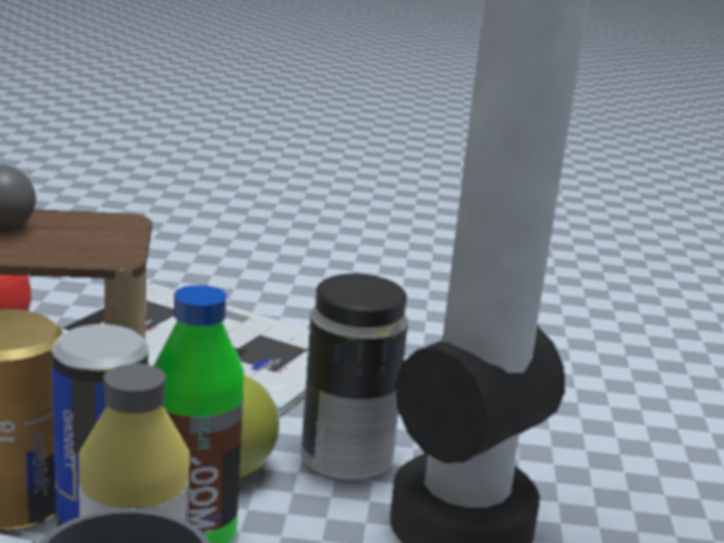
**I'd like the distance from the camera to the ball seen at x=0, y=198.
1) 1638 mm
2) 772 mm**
2

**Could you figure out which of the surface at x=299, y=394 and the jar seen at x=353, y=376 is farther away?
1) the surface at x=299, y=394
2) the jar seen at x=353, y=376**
1

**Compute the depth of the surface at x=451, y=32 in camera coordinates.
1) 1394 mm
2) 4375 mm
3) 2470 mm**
3

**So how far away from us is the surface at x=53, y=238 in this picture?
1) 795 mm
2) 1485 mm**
1

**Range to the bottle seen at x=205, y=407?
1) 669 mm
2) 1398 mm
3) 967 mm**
1

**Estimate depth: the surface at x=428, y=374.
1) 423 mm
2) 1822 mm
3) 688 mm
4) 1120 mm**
3

